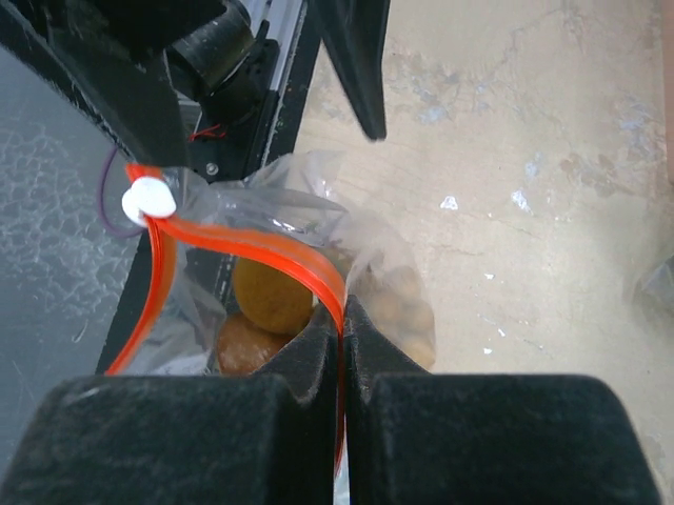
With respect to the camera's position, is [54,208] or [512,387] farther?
[54,208]

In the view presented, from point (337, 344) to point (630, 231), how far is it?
1.332 feet

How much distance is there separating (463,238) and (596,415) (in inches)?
15.57

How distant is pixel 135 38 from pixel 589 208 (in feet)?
1.341

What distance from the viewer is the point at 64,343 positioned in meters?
0.429

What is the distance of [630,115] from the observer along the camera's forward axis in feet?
1.410

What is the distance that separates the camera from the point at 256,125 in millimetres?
477

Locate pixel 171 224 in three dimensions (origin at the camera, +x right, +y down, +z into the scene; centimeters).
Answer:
(-5.9, -1.1, 14.0)

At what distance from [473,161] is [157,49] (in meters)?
0.341

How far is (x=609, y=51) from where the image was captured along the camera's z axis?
0.455 m

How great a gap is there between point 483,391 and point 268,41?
0.564m

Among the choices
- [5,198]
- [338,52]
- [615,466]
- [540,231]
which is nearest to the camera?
[615,466]

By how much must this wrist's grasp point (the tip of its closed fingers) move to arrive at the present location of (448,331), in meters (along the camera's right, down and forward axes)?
(0.099, 0.054, 0.240)

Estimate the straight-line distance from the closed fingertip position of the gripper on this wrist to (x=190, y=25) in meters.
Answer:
0.135

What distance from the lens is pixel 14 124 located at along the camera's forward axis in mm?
523

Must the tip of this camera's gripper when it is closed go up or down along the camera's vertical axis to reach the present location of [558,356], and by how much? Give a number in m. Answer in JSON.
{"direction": "down", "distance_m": 0.073}

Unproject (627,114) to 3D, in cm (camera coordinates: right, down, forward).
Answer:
(29.9, -15.2, 43.1)

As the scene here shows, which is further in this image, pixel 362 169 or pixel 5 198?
pixel 5 198

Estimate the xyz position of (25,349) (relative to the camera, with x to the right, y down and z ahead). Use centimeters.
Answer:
(-33.8, 9.7, 43.3)

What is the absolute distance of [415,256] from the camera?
415mm

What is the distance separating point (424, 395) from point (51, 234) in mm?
556

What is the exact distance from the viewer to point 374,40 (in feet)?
0.455

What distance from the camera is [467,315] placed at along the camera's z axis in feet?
1.286

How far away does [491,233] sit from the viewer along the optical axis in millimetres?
412

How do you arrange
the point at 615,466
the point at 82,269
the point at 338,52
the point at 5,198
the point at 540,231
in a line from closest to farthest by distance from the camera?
the point at 615,466 < the point at 338,52 < the point at 540,231 < the point at 82,269 < the point at 5,198

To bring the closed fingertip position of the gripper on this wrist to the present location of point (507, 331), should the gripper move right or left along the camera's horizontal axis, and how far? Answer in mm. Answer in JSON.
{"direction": "right", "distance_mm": 153}
